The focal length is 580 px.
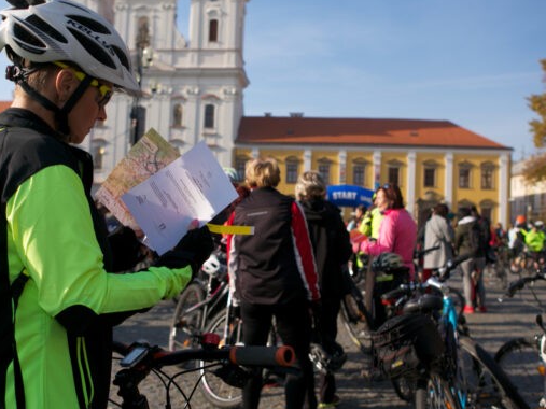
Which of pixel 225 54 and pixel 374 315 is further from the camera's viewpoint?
pixel 225 54

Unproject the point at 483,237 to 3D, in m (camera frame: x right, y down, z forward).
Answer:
(3.76, 0.59, 10.56)

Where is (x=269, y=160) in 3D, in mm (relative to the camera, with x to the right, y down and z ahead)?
(-25, -322, 4286)

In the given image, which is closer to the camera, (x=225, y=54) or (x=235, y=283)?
(x=235, y=283)

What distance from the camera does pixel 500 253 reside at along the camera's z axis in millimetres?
19873

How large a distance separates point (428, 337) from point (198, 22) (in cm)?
5453

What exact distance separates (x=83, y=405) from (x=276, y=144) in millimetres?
54994

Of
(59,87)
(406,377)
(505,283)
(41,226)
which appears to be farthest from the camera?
(505,283)

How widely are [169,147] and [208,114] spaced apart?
176ft

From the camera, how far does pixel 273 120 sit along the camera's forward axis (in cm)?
5886

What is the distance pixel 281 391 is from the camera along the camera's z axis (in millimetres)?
5431

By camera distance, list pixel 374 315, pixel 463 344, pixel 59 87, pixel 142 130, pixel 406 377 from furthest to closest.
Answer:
pixel 142 130 → pixel 374 315 → pixel 463 344 → pixel 406 377 → pixel 59 87

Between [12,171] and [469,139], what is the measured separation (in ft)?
196

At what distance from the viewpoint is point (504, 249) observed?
70.6 ft

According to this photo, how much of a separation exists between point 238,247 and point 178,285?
273cm

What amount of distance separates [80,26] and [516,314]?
10.4 meters

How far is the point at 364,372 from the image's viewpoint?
17.9ft

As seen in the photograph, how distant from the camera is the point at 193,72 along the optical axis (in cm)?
5409

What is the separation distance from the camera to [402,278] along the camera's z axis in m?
5.93

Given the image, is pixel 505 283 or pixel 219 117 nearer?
pixel 505 283

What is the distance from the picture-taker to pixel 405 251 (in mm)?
6572

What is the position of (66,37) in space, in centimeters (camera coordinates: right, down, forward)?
(-58, -47, 162)

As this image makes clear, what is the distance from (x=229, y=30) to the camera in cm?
5405
